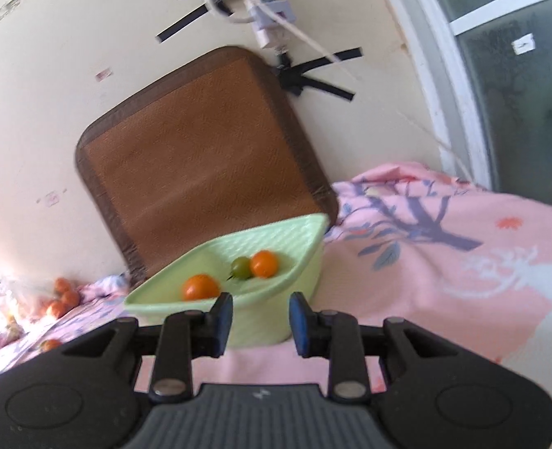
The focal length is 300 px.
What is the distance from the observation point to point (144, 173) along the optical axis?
0.476 m

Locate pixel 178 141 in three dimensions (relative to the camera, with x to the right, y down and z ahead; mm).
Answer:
(-158, -135, 467)

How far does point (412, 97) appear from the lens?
1.638ft

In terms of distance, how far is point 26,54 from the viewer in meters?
0.400

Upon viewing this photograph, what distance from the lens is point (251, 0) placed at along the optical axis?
397 millimetres

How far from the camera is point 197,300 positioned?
274 millimetres

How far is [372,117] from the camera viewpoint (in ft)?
1.649

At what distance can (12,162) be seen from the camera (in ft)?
1.480

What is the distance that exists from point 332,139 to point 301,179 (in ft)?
0.310

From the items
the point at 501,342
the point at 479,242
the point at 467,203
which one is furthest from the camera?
the point at 467,203

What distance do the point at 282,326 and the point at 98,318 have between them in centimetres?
32.2

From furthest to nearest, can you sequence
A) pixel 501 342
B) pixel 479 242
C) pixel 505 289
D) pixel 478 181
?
pixel 478 181 → pixel 479 242 → pixel 505 289 → pixel 501 342

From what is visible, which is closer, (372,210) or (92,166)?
(372,210)

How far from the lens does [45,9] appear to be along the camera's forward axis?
37.9 centimetres

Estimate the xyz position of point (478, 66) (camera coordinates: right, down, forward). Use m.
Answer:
(0.313, -0.240, 0.345)

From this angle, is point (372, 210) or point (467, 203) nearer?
point (467, 203)

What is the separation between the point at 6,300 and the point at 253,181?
0.542 meters

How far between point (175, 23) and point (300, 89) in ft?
0.835

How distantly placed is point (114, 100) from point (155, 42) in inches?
4.99

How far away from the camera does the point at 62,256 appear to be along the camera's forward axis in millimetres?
508

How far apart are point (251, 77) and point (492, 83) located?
1.256ft

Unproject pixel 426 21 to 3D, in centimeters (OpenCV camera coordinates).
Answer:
(28.1, -36.9, 41.8)

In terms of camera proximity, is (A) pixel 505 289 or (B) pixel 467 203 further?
(B) pixel 467 203
